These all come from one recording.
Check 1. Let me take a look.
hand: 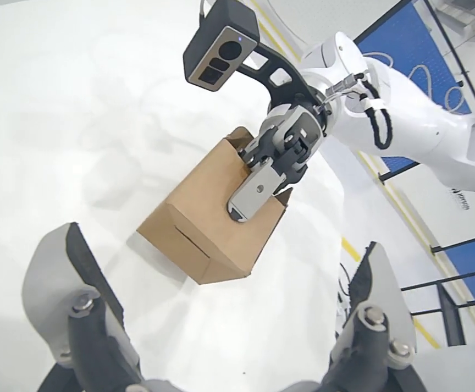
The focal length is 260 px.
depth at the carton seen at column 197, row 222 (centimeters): 17.9
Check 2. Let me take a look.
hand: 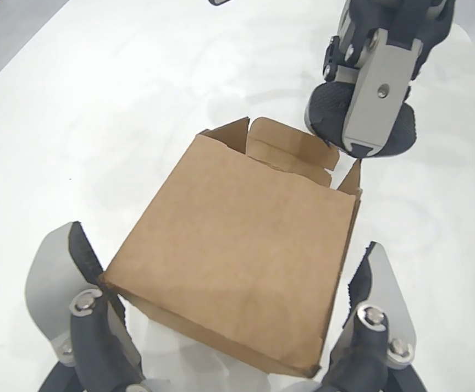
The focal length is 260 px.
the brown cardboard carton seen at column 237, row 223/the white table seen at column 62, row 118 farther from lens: white table
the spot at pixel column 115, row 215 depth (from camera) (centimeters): 19.1
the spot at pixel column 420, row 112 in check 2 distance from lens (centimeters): 30.0
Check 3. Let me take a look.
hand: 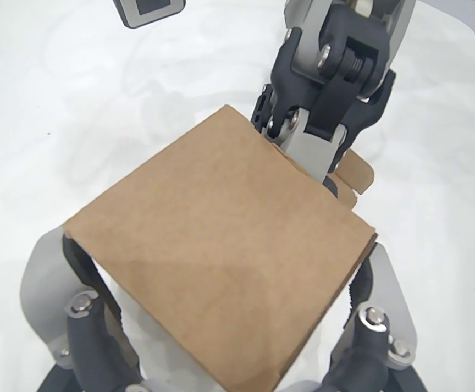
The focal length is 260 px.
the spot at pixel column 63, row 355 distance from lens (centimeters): 7.1
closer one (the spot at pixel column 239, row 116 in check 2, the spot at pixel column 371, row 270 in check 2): spot at pixel column 371, row 270 in check 2
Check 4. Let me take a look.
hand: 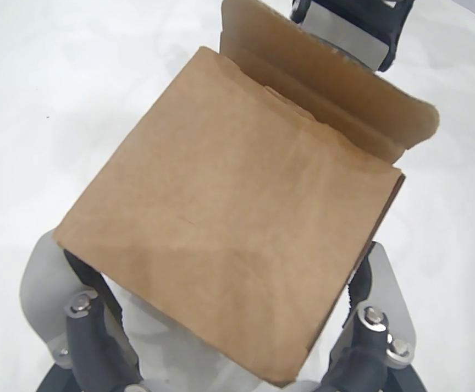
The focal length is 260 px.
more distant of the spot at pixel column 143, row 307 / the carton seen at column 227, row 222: spot at pixel column 143, row 307
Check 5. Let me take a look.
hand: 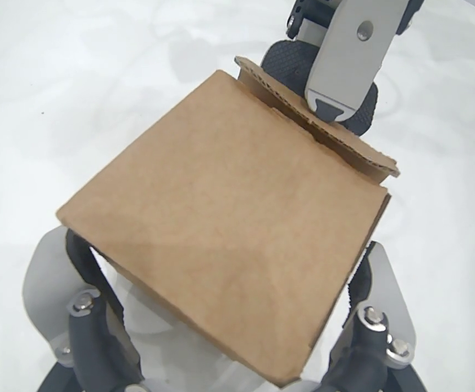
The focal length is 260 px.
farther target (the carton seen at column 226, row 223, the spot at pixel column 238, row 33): spot at pixel column 238, row 33
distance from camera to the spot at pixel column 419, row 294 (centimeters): 17.1
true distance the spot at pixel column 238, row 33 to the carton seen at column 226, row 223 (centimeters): 22.8
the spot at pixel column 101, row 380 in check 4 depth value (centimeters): 5.9
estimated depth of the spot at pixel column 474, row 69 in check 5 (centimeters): 32.7
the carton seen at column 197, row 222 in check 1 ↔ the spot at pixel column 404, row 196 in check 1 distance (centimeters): 371.6
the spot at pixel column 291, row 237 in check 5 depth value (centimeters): 9.3
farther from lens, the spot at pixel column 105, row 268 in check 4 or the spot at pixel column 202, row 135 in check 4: spot at pixel column 202, row 135 in check 4
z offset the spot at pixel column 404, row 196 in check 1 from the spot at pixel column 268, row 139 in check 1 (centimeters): 303.7
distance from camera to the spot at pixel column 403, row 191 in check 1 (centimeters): 323.6
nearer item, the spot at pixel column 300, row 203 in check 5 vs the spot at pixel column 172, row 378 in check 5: spot at pixel column 300, row 203 in check 5
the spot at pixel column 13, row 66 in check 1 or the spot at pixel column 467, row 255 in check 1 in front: spot at pixel column 13, row 66 in check 1
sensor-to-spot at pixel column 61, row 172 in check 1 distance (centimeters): 22.4
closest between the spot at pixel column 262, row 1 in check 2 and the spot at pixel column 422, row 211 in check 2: spot at pixel column 422, row 211 in check 2
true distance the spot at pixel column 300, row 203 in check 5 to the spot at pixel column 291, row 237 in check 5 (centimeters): 1.4
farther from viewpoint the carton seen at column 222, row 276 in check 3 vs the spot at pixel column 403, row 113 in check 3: spot at pixel column 403, row 113 in check 3
